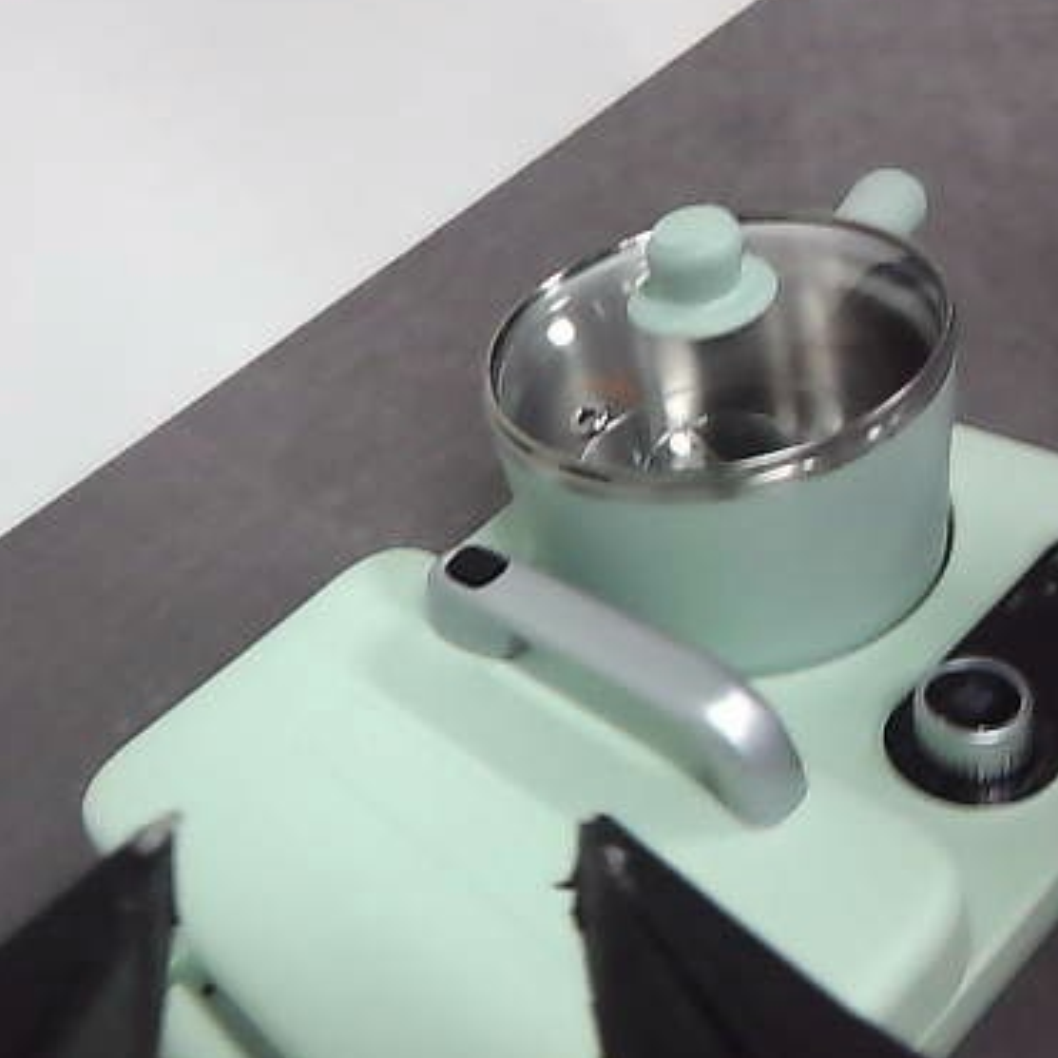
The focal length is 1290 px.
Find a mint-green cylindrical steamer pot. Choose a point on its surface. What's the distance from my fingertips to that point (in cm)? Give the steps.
Where the fingertips would meet: at (385, 862), depth: about 12.3 cm
Mint-green cylindrical steamer pot: at (725, 394), depth: about 43.6 cm
Forward = object depth - fingertip depth = 43.6 - 12.3 = 31.3 cm
Right of the fingertips: about 11.7 cm
Down from the fingertips: about -8.2 cm
Total distance = sqrt(forward^2 + right^2 + down^2) = sqrt(31.3^2 + 11.7^2 + (-8.2)^2) = 34.4 cm
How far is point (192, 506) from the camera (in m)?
0.730
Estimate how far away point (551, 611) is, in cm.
39.6
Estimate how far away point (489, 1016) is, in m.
0.347
